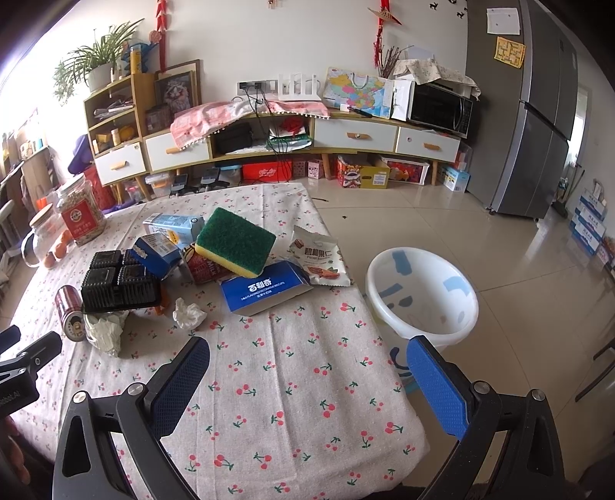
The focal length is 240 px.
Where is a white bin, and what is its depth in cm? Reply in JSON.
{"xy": [423, 296], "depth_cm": 42.6}
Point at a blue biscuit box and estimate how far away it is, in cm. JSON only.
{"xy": [265, 290], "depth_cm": 26.8}
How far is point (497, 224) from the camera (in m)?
1.114
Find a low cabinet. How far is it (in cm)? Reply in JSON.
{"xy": [269, 135], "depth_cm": 111.0}
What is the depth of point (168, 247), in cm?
27.4
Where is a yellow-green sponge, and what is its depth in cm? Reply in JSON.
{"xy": [235, 240], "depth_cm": 27.1}
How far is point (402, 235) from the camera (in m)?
0.950
